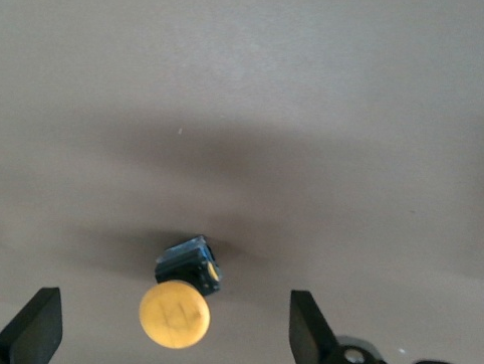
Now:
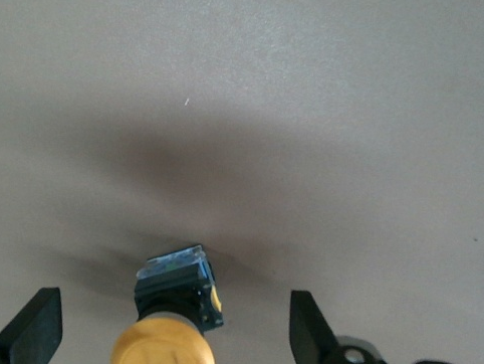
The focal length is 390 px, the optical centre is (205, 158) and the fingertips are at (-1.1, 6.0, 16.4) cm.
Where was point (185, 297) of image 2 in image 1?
[189, 270]
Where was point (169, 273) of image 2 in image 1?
[178, 256]
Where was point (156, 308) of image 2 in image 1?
[168, 278]
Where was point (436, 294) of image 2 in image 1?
[393, 260]
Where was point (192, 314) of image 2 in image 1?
[193, 281]
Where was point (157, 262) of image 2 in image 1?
[171, 251]
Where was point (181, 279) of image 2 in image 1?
[185, 259]
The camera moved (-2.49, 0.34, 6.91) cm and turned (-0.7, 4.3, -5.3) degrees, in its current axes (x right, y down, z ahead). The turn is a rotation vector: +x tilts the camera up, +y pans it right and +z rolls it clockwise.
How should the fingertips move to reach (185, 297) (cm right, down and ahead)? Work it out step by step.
Match in image 1: (189, 270)
Lens distortion: small
With the camera's turn undone = (189, 270) rotated by (0.7, -4.3, 5.3) degrees = (150, 262)
Parallax in x = 150 - 185 = -35 px
Pixels from centre = 150 - 205 = -55 px
Depth = (focal length * move right - pixels from centre * move ahead) / parallax = (390 * (-2.49) - (-55) * 6.91) / (-35) = (-971.1 - (-380.05)) / (-35) = -591.05 / (-35) = 16.9 cm
Right of the camera = (x - centre x) * depth / focal length = (185 - 205) * 16.9 / 390 = -0.9 cm
Down from the camera = (y - centre y) * depth / focal length = (297 - 158) * 16.9 / 390 = 6.0 cm
Offset = (right, down, depth) - fingertips = (-0.9, 6.0, 16.9) - (-1.1, 6.0, 16.4) = (0.2, 0.0, 0.5) cm
If I closed now, would that point be between the fingertips? maybe
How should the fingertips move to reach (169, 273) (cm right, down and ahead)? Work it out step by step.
Match in image 1: (178, 256)
Lens distortion: small
With the camera's turn undone = (178, 256) rotated by (0.7, -4.3, 5.3) degrees = (140, 248)
Parallax in x = 140 - 169 = -29 px
Pixels from centre = 140 - 205 = -65 px
Depth = (focal length * move right - pixels from centre * move ahead) / parallax = (390 * (-2.49) - (-65) * 6.91) / (-29) = (-971.1 - (-449.15)) / (-29) = -521.95 / (-29) = 18.0 cm
Right of the camera = (x - centre x) * depth / focal length = (169 - 205) * 18.0 / 390 = -1.7 cm
Down from the camera = (y - centre y) * depth / focal length = (273 - 158) * 18.0 / 390 = 5.3 cm
Offset = (right, down, depth) - fingertips = (-1.7, 5.3, 18.0) - (-1.1, 6.0, 16.4) = (-0.6, -0.7, 1.6) cm
If I closed now, would that point be between the fingertips? no
